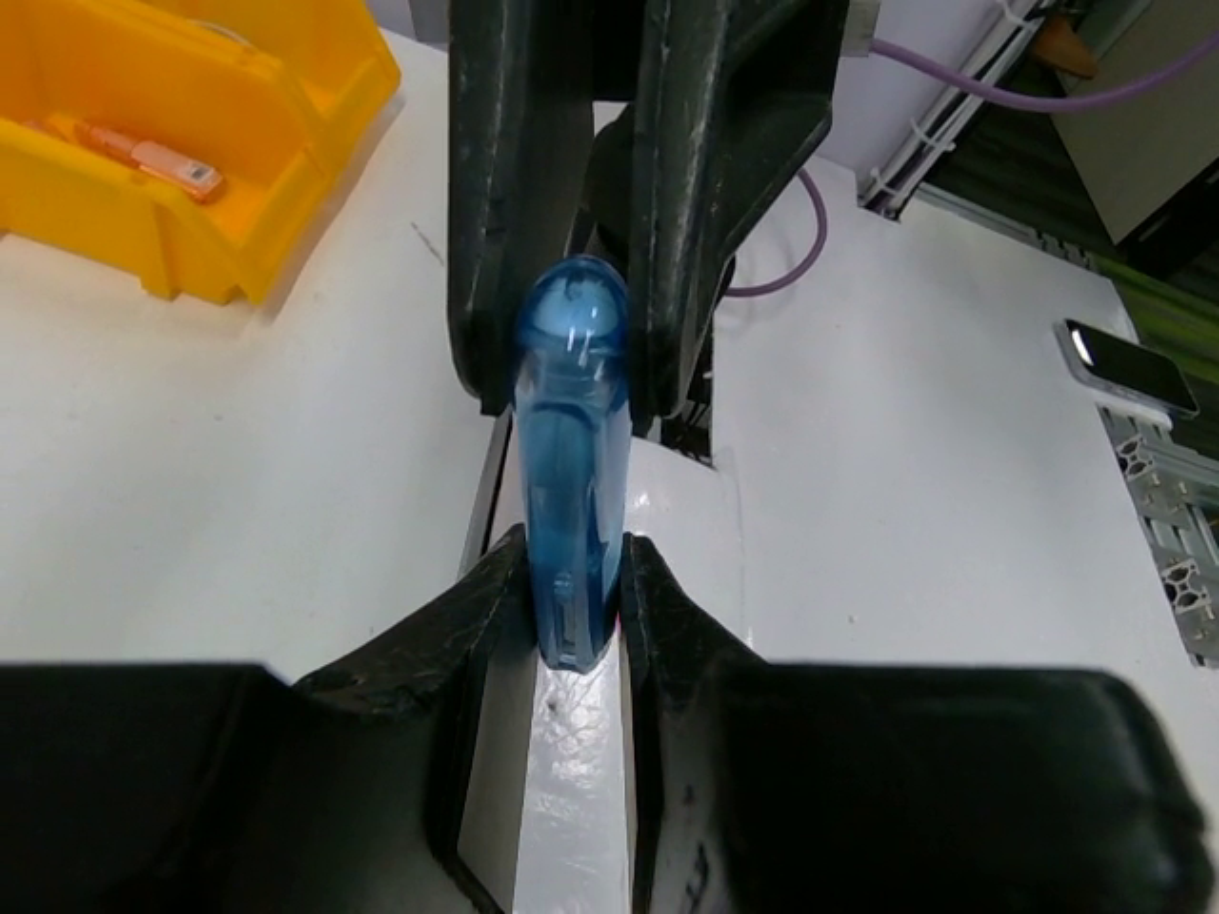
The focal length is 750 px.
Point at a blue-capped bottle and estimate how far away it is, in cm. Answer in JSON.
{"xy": [568, 400], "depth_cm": 7.9}
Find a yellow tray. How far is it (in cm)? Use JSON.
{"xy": [263, 90], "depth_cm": 41.3}
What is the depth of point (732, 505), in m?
0.466
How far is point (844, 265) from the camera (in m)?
0.651
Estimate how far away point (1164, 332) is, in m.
2.774
